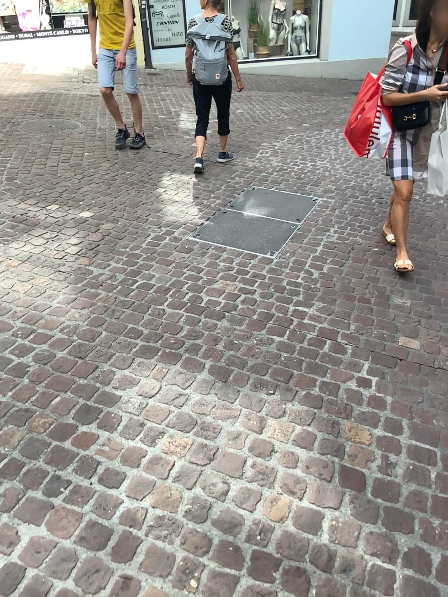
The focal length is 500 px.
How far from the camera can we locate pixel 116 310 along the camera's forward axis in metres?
2.60

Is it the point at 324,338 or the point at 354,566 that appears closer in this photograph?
the point at 354,566

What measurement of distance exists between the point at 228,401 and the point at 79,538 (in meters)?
0.77

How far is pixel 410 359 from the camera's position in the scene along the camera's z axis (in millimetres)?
2357

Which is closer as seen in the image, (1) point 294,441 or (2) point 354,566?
(2) point 354,566

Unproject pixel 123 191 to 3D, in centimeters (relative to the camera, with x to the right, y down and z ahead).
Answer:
(-82, -84, 411)

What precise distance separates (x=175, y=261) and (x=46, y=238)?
0.91 m

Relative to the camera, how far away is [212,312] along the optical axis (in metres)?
2.62

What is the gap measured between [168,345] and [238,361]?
346 millimetres

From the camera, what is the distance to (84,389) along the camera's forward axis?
6.78 feet

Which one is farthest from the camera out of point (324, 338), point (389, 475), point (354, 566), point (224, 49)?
point (224, 49)

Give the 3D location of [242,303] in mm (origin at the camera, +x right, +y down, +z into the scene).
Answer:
(108, 61, 2725)

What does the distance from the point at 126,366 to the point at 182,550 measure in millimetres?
905

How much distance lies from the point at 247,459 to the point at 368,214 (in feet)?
8.92

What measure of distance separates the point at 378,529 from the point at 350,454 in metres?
0.30

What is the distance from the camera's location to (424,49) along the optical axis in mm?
2779

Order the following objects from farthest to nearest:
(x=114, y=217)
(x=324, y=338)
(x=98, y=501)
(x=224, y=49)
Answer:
(x=224, y=49)
(x=114, y=217)
(x=324, y=338)
(x=98, y=501)

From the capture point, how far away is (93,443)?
5.97 feet

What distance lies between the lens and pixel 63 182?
424 cm

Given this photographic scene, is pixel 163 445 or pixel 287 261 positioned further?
pixel 287 261

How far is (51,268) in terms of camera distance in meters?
2.96

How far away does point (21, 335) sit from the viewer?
2361mm

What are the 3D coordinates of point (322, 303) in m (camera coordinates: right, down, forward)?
(0.55, 0.06, 2.77)
